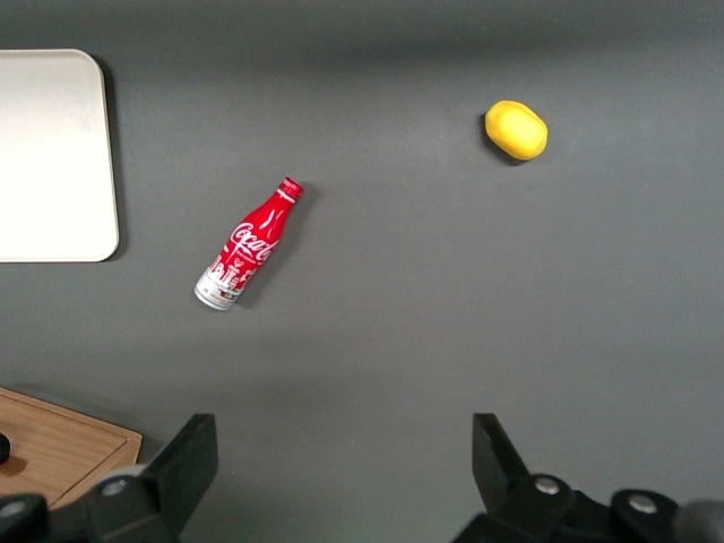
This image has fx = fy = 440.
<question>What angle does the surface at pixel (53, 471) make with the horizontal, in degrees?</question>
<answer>89</answer>
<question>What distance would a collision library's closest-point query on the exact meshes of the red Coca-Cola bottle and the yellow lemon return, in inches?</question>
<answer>9.3</answer>
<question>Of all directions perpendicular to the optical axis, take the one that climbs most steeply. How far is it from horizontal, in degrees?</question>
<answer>9</answer>
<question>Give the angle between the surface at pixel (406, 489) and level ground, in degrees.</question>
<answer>0</answer>
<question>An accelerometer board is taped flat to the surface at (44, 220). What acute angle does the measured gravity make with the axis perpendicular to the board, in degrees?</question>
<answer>1</answer>
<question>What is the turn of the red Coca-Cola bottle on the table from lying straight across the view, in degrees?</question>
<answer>52</answer>
